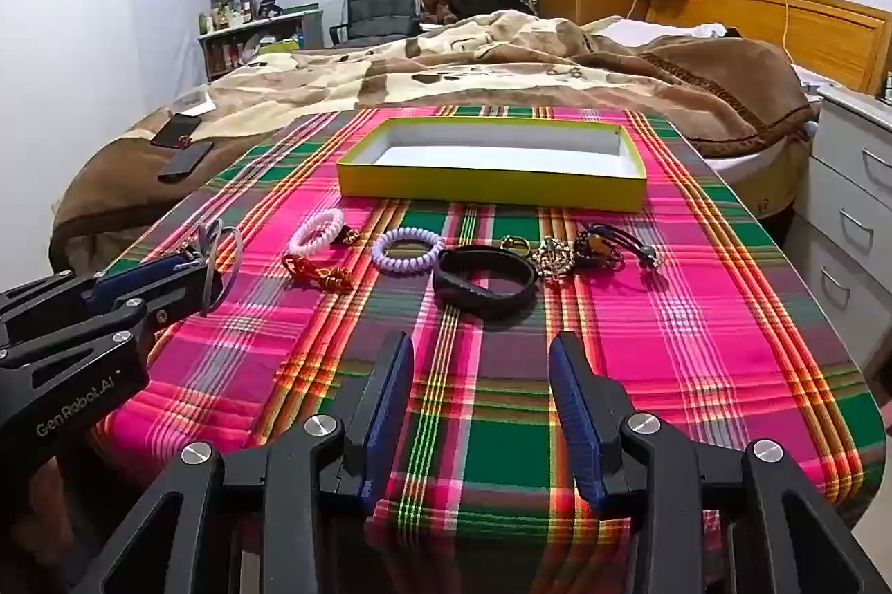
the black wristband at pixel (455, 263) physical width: 6.8 centimetres
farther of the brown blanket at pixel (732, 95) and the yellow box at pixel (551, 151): the brown blanket
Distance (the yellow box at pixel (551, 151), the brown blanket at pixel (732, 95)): 67.9 centimetres
